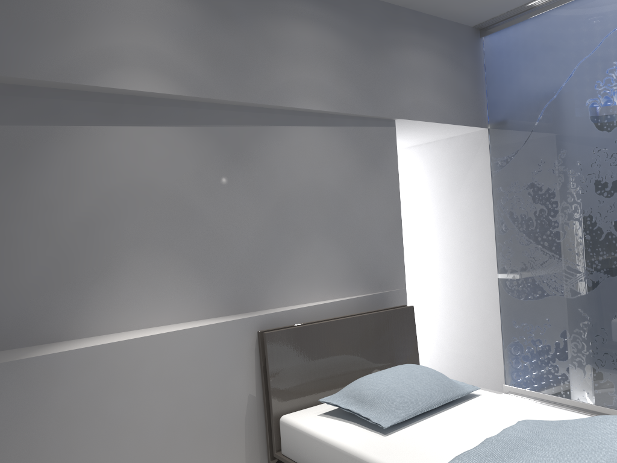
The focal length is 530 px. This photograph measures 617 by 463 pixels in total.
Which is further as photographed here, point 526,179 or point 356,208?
point 526,179

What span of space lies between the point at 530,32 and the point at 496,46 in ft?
0.91

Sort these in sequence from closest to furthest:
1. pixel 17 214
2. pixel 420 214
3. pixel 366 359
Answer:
pixel 17 214, pixel 366 359, pixel 420 214

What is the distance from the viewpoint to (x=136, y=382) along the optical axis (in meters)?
2.27

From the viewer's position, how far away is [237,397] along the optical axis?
2.60 m

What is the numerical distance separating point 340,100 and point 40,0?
163 cm

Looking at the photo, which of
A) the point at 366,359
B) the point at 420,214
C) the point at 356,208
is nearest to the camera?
the point at 366,359

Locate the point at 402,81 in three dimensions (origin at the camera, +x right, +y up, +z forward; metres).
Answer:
(0.61, 0.98, 3.50)

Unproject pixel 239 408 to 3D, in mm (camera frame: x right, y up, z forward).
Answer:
(-336, -861, 2601)

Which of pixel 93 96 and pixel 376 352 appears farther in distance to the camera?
pixel 376 352

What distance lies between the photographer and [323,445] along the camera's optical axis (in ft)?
7.50

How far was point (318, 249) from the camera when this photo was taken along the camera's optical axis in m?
3.10

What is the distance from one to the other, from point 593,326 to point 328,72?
233 cm

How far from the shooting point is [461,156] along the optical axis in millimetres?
4246

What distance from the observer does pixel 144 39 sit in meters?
2.48

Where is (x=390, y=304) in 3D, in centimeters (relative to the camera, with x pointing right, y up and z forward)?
(52, -46, 337)

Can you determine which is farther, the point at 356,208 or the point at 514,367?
the point at 514,367

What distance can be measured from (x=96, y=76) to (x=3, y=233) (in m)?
0.77

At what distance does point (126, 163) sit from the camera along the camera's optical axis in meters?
2.49

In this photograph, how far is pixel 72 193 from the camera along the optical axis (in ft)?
7.72

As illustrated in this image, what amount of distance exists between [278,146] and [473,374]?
100 inches

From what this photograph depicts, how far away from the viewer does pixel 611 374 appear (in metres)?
3.36

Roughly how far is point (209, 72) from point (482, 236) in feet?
8.16
